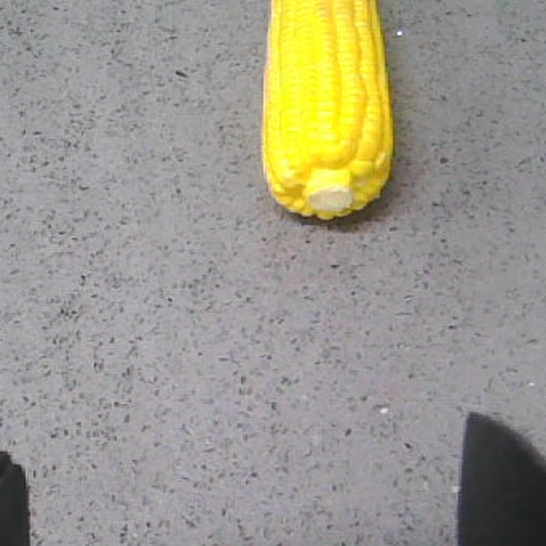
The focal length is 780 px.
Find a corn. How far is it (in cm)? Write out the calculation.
Pixel: (329, 71)
Opposite edges: (264, 71), (388, 71)
Size in the image = 388 − 264 = 124 px
Real size ≈ 5.0 cm
Distance = focal length × real size ÷ size in the image = 780 × 5.0 ÷ 124 = 31.5 cm
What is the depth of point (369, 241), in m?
0.314
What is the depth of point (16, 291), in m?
0.304
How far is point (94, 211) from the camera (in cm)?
32.4
